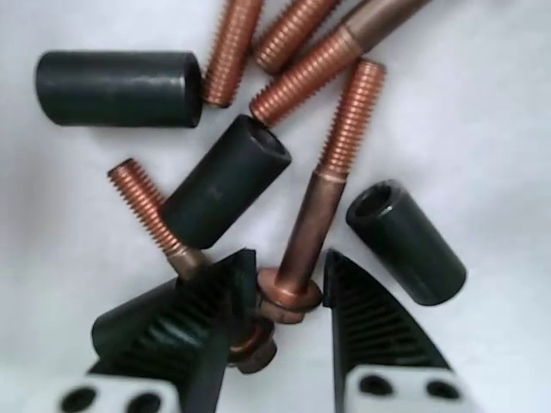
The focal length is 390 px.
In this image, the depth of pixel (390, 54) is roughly 98 millimeters.
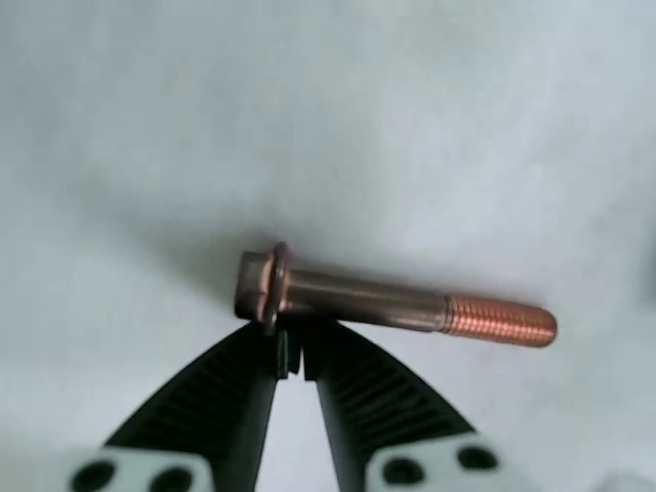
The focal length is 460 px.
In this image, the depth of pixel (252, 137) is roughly 107 millimeters.
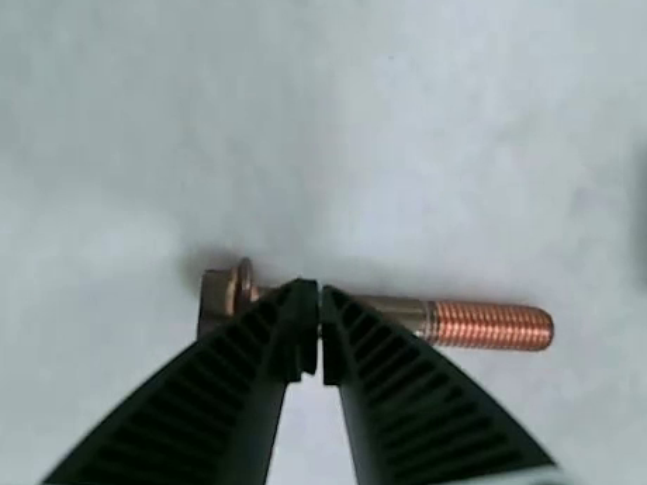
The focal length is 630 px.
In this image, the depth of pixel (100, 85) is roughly 127 millimeters.
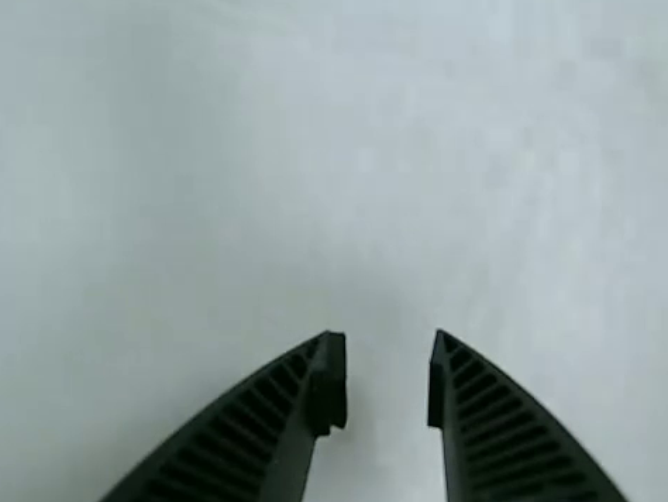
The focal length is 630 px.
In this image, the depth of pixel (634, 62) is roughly 172 millimeters.
